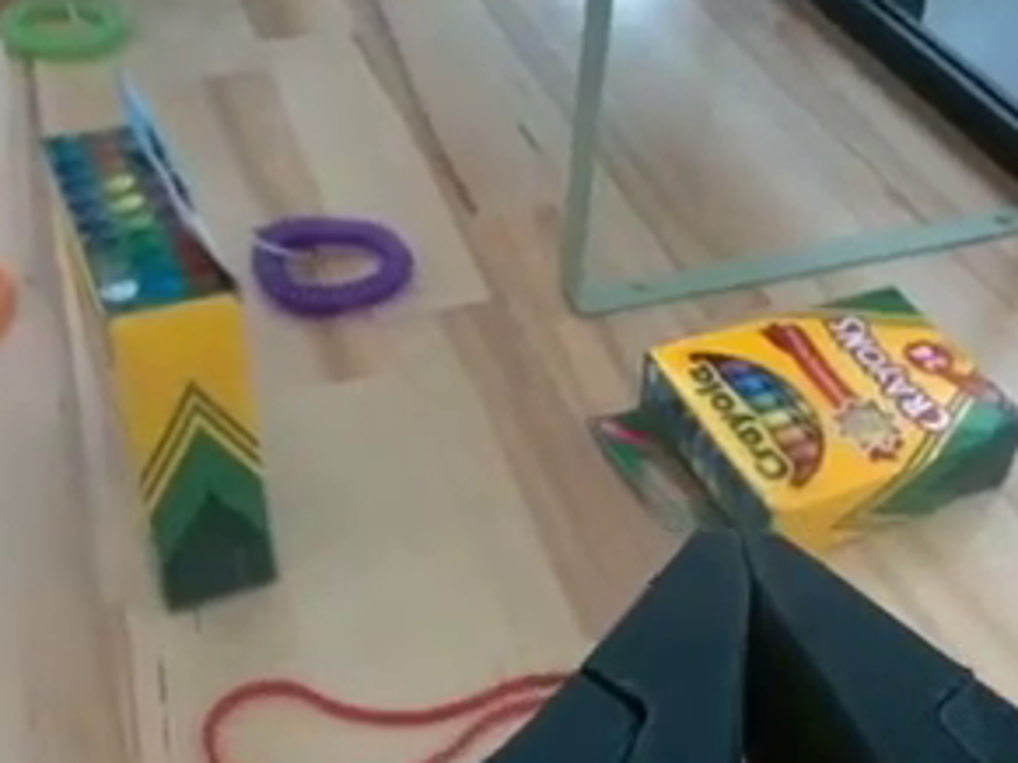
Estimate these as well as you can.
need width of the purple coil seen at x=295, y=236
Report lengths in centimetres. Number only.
5.2

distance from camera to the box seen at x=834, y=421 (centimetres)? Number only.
33.4

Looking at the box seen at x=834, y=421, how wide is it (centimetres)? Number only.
10.1

